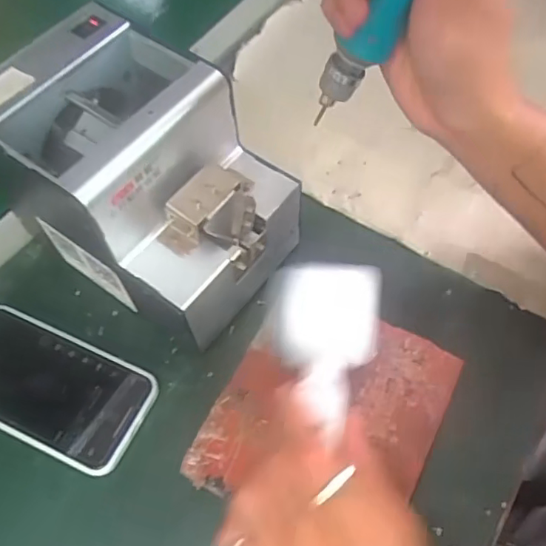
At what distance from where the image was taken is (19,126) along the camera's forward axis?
1.202 feet

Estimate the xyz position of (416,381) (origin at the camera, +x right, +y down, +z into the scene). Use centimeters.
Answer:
(9.2, 6.9, 35.6)

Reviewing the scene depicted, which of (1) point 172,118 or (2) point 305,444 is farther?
(1) point 172,118

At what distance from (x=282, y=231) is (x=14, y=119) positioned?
0.19 metres

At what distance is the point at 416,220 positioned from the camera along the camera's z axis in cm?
46.7

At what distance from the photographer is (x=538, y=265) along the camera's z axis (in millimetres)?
435

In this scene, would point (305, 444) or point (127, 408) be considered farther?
point (127, 408)

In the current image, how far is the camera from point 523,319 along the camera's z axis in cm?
41.7

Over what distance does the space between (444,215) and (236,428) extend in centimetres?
25.2

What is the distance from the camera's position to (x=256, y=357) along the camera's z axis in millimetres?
365

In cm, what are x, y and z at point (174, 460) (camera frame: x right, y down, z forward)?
(-6.4, 12.3, 37.6)

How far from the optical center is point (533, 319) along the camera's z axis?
0.41 metres

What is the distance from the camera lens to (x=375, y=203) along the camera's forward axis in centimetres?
47.9

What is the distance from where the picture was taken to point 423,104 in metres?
0.31

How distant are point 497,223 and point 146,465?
32.9 cm

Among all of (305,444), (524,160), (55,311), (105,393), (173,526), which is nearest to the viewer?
(305,444)

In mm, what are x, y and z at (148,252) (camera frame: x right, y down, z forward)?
(-79, -13, 367)

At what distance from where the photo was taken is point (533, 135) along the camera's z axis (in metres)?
0.32

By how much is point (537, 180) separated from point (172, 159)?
0.738 ft

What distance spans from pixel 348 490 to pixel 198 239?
0.18 m

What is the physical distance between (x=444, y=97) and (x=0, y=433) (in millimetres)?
355

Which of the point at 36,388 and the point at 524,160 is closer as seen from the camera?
the point at 524,160

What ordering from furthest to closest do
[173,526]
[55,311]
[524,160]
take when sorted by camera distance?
[55,311], [173,526], [524,160]
